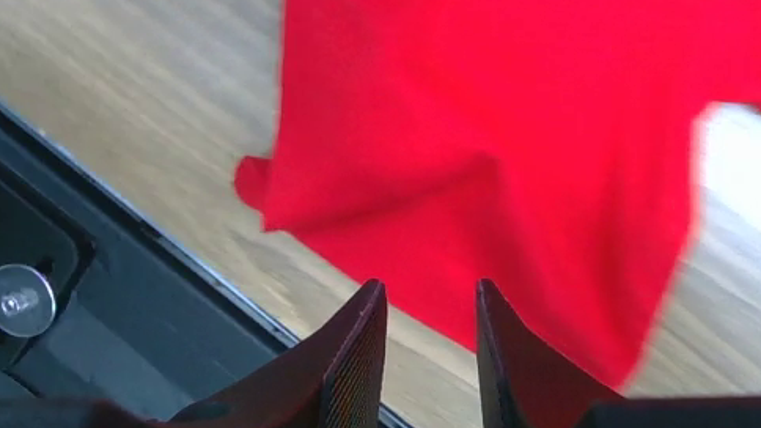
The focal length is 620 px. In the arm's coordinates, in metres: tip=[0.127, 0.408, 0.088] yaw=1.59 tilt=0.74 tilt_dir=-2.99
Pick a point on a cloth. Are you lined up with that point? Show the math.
Cloth: pixel (522, 8)
Spot straight below the gripper: (459, 240)
Offset right in the picture ≈ 0.021 m
Offset up in the picture ≈ 0.078 m
Picture right, in the arm's axes = (cos(yaw), sin(yaw)) = (cos(1.59), sin(1.59)) = (-0.019, 1.000)
Picture up, in the arm's axes = (-sin(yaw), cos(yaw)) = (-1.000, -0.019)
Move = offset right * picture right + offset up * picture up = 0.021 * (-0.019, 1.000) + 0.078 * (-1.000, -0.019) = (-0.078, 0.020) m
Goal = tip + move = (0.127, 0.408) + (-0.078, 0.020) = (0.049, 0.428) m
Distance to move = sqrt((-0.078)^2 + 0.020^2) = 0.081 m
Lined up (within 0.02 m)? 0.081 >= 0.02, so no
